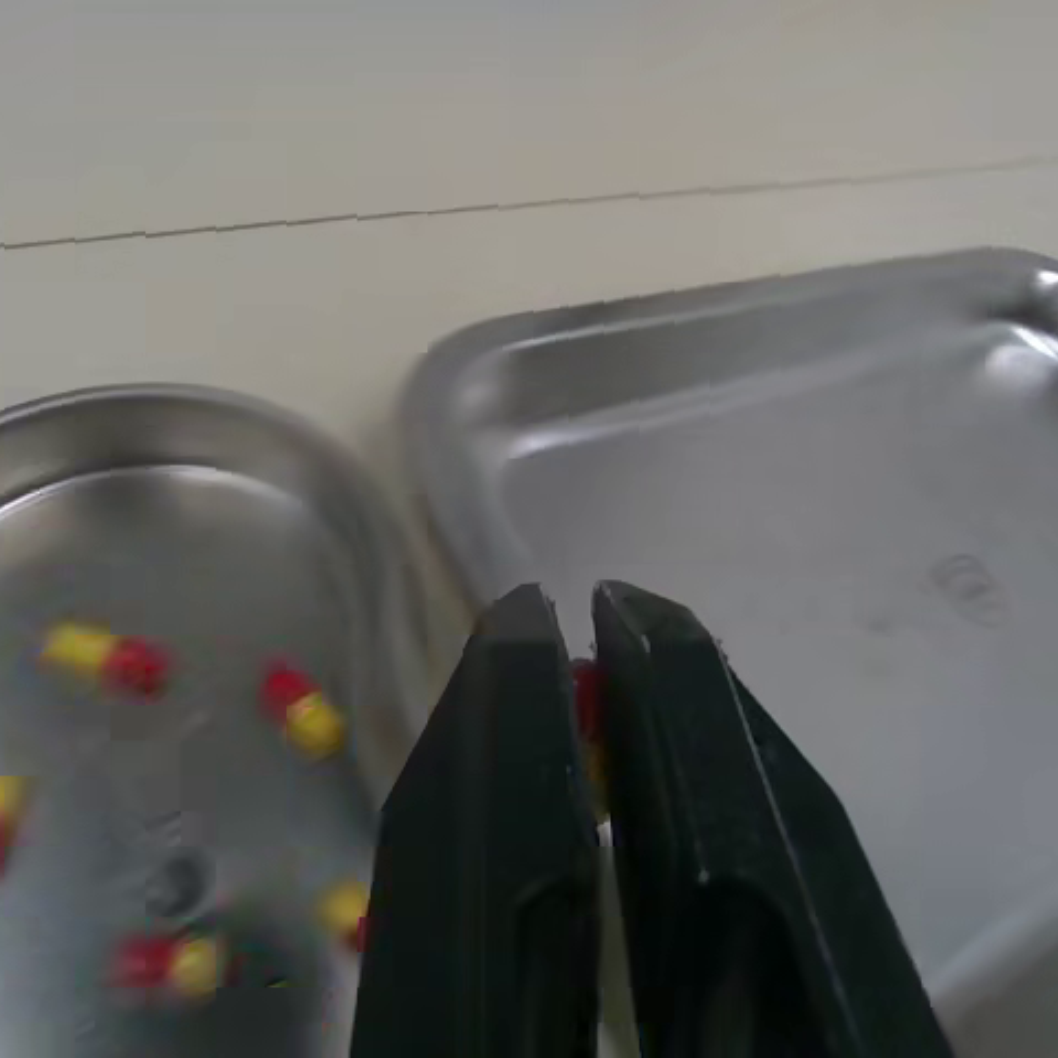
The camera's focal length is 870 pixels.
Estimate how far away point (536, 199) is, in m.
0.318
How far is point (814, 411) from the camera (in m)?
0.279
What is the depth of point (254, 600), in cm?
18.7
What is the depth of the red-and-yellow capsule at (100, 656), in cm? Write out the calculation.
True size ≈ 2.4 cm
Edge pixels: (46, 643), (168, 673)
Size in pixels = √((168 − 46)² + (673 − 643)²) = 126 px
Depth = focal length × true size / size in pixels = 870 × 2.4 / 126 = 16.6 cm
